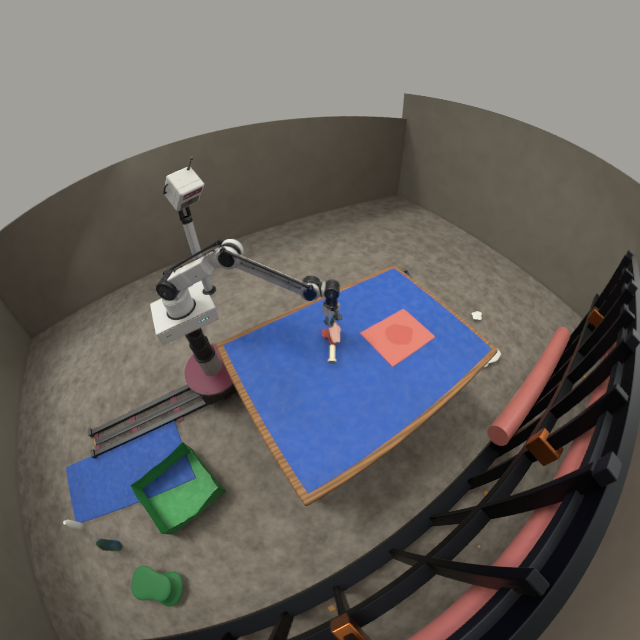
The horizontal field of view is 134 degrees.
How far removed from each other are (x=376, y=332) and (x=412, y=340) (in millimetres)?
214

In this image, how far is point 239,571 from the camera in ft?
3.816

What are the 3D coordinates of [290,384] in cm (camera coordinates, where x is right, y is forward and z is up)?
(-14.5, 131.5, -31.8)

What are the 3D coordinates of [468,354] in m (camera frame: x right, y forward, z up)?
(0.864, 1.420, -0.201)

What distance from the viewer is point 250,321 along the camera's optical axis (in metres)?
2.637

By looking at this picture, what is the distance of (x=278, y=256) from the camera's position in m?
3.401

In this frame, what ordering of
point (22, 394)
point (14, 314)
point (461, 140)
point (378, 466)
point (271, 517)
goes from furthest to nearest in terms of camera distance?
point (461, 140) > point (14, 314) > point (22, 394) > point (378, 466) > point (271, 517)

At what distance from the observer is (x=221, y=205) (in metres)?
3.274

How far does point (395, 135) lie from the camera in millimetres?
3952

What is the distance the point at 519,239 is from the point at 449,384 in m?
3.367

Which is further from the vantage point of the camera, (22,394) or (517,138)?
(517,138)

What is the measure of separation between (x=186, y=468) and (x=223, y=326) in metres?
1.405

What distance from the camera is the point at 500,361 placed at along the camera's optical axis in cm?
226.5

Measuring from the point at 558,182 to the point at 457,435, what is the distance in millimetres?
3412

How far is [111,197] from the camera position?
2.309 metres

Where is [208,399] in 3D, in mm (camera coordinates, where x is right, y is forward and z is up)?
(-846, 1894, -603)

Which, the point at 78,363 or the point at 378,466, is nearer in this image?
the point at 378,466

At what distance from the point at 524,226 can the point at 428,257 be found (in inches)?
64.91

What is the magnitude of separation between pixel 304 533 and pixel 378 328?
1405 mm

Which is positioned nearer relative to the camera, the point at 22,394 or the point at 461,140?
the point at 22,394

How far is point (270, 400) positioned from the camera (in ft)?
4.112

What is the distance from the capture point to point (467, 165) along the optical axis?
11.081 ft

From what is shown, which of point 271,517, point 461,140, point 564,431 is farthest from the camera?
point 461,140
